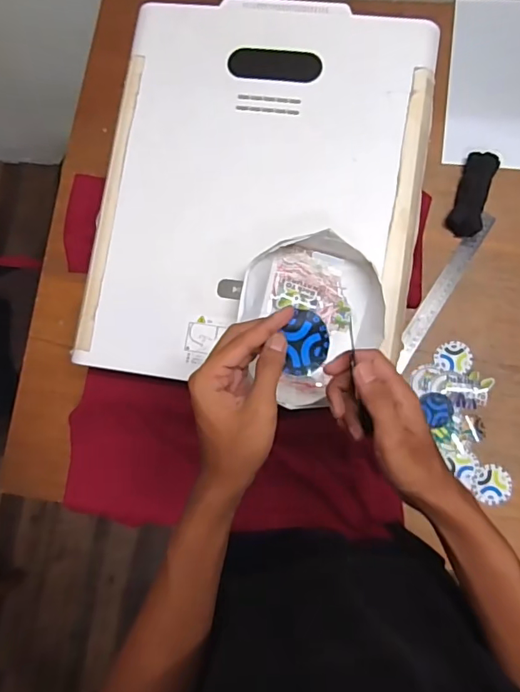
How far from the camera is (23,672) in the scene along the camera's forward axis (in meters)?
1.436

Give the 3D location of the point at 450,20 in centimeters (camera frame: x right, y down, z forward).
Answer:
(31.6, -54.0, 81.1)

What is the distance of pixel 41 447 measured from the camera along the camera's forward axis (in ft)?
2.586

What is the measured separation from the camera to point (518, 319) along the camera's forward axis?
0.731 m

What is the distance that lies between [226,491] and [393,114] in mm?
503

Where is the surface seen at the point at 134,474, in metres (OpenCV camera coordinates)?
(-0.190, 0.195, 0.730)

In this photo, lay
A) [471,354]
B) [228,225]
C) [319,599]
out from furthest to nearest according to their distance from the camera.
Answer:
[471,354] → [228,225] → [319,599]

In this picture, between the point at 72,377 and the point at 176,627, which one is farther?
the point at 72,377

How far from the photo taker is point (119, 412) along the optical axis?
710mm

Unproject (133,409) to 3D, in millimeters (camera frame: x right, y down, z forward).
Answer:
(-183, 93, 702)

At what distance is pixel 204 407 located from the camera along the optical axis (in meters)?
0.374

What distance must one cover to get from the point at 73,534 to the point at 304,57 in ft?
4.665

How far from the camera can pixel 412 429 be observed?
384 mm

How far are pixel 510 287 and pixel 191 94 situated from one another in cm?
53.7

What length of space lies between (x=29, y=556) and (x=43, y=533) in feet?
0.248

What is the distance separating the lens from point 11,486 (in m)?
0.778

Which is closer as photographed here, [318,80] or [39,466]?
[318,80]

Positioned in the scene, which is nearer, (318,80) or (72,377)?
(318,80)

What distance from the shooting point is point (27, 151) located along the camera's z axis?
1.791 metres

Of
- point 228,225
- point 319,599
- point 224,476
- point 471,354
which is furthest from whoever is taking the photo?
point 471,354

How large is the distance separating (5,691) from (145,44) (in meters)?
1.732

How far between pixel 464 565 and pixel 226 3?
72.8 cm

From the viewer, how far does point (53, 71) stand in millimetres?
1725
